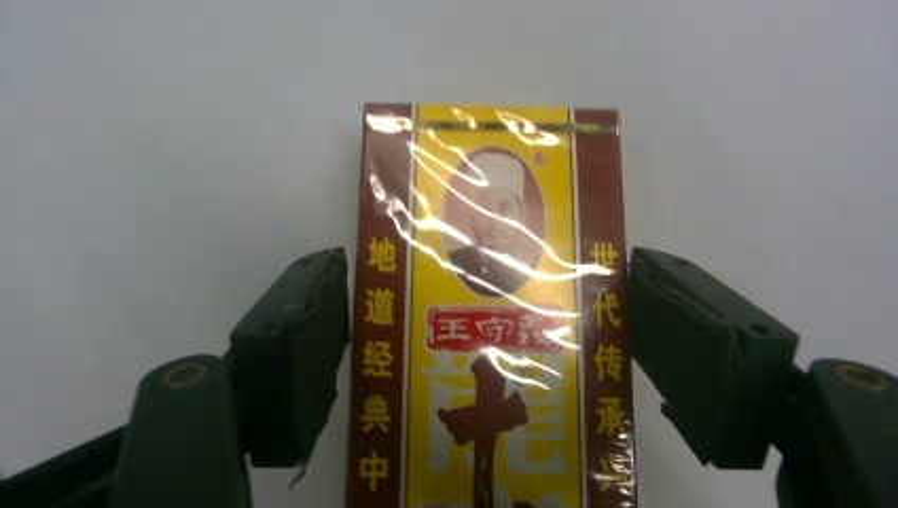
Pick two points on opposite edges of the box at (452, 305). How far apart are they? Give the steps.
Physical size ≈ 5.1 cm
Opposite edges: (354, 305), (625, 305)
Size in pixels = 625 − 354 = 271 px
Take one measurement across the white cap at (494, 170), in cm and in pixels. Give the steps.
Physical size ≈ 1.1 cm
Opposite edges: (470, 162), (524, 180)
Size in pixels = √((524 − 470)² + (180 − 162)²) = 57 px
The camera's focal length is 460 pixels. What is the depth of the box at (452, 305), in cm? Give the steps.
Depth = focal length × physical size ÷ size in pixels = 460 × 5.1 ÷ 271 = 8.7 cm
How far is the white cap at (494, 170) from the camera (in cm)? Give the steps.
Depth = focal length × physical size ÷ size in pixels = 460 × 1.1 ÷ 57 = 8.9 cm
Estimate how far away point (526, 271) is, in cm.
8.8
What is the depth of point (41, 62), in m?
0.13
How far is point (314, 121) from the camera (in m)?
0.13
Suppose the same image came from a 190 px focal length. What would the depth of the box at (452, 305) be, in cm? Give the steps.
Depth = focal length × physical size ÷ size in pixels = 190 × 5.1 ÷ 271 = 3.6 cm
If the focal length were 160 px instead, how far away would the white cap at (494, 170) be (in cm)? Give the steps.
Depth = focal length × physical size ÷ size in pixels = 160 × 1.1 ÷ 57 = 3.1 cm
